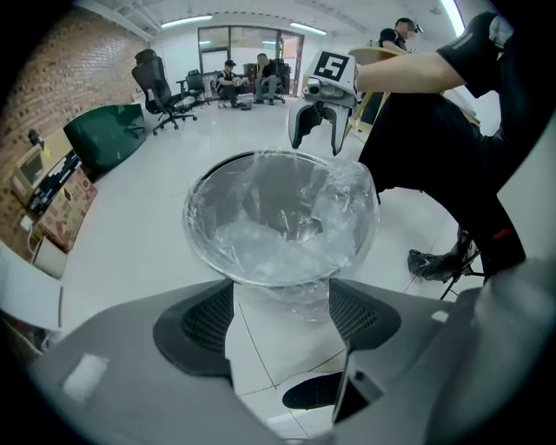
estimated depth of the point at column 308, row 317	31.5 cm
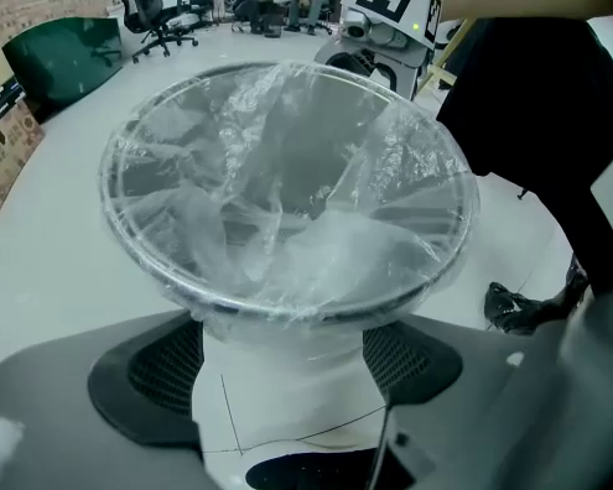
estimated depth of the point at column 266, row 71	14.6 cm
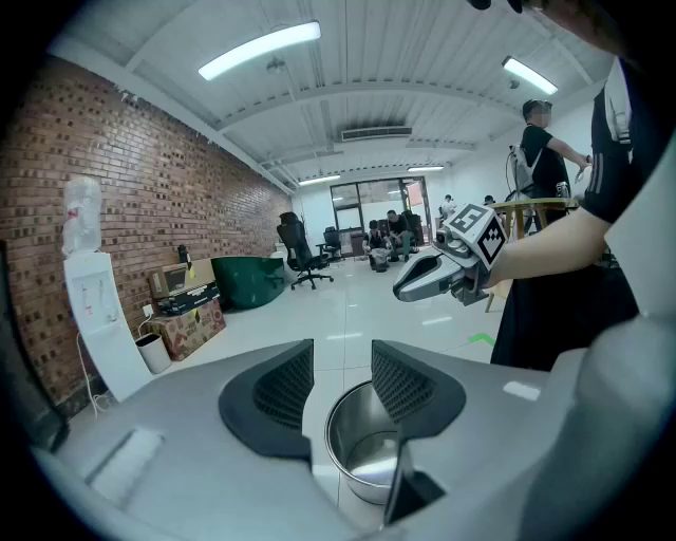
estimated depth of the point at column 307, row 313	148.2 cm
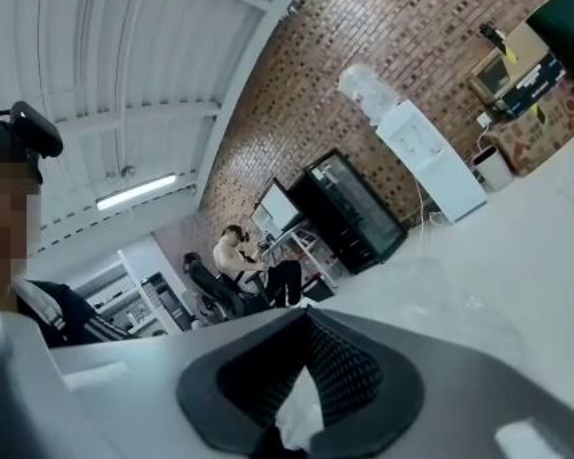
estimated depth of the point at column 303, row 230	223.5 cm
